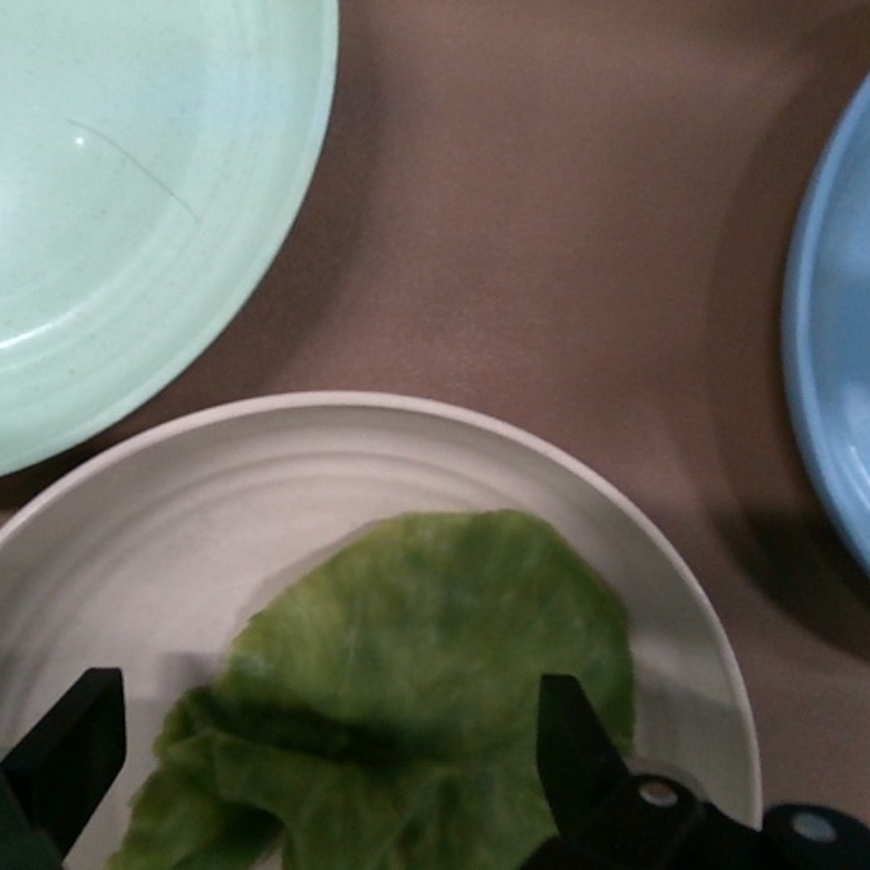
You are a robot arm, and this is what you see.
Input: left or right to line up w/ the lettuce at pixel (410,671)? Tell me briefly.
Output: Hmm, right.
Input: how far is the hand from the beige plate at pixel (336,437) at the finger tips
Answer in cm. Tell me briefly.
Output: Around 6.4 centimetres, I'd say.
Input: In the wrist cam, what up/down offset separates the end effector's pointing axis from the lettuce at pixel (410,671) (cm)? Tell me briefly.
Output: Target offset 1.1 centimetres up.
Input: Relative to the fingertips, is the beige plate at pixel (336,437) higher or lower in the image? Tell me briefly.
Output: In the image, the beige plate at pixel (336,437) appears higher than the fingertips.
